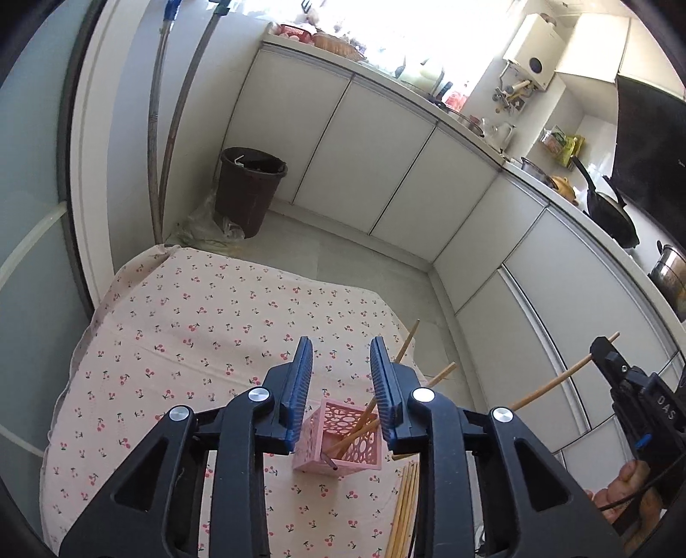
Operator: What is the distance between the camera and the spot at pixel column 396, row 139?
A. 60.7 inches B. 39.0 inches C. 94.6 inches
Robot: B.
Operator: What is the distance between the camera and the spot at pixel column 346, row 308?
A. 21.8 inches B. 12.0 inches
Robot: A.
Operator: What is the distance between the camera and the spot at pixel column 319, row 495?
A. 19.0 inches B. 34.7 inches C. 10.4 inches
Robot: C.
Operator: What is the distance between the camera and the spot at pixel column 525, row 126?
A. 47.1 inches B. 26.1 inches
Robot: A.
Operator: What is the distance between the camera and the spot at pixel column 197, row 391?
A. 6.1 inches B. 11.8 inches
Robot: B.
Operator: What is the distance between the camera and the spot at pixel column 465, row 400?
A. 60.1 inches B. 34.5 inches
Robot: B.
